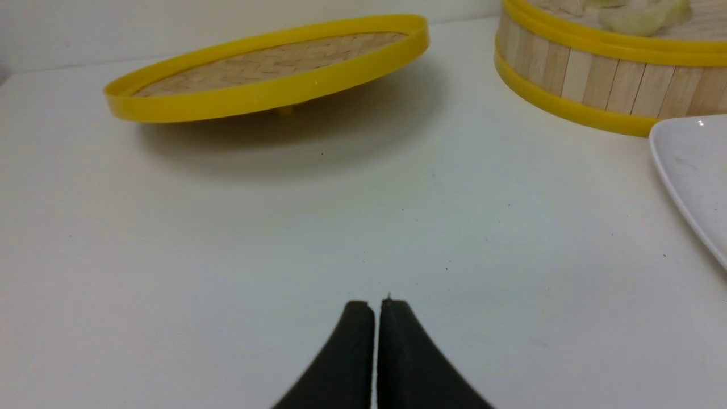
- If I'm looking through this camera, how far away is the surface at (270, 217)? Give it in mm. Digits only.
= 351
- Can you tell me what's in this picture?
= A dark gripper points over a pale table that holds a tilted round lid-like object with a yellow rim, a round wooden-slatted container with yellow bands, and part of a white dish-like object.
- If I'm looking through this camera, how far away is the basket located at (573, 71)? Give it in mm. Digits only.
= 389
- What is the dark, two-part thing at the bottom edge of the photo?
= The gripper's fingers
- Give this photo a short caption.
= Gripper above a white tabletop
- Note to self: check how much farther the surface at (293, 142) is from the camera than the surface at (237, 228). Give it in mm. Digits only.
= 72
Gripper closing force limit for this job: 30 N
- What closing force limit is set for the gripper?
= The gripper's closing force limit is 30 N.
